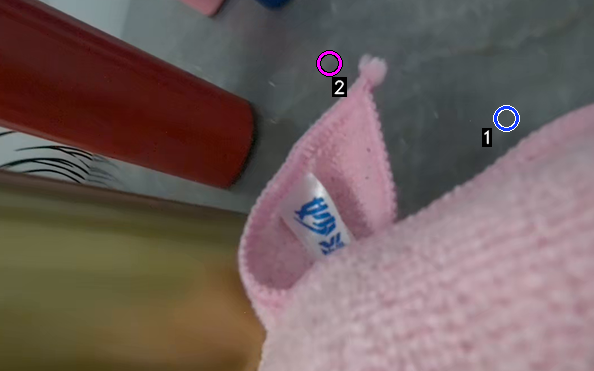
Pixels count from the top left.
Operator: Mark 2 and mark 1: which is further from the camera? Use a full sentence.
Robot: In terms of distance to the camera, between mark 2 and mark 1 the larger belongs to mark 2.
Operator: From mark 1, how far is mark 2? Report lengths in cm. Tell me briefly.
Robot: Mark 1 and mark 2 sit about 11.7 centimetres from each other.
